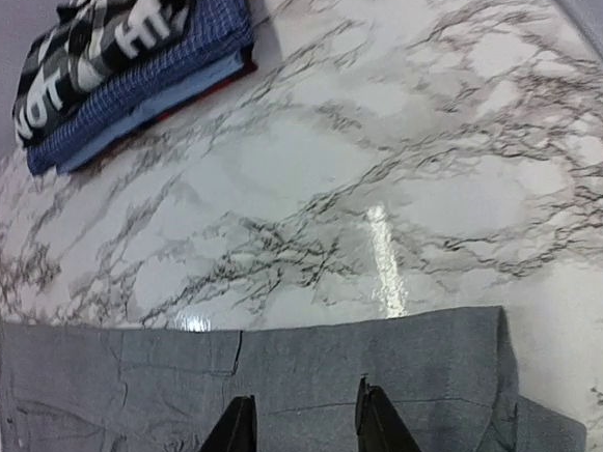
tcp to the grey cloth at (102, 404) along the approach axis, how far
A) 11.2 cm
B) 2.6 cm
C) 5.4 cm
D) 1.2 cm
A
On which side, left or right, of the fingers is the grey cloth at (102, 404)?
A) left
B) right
A
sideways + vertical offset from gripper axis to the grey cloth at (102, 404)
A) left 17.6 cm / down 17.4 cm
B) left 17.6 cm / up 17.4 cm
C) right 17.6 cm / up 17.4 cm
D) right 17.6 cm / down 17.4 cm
A
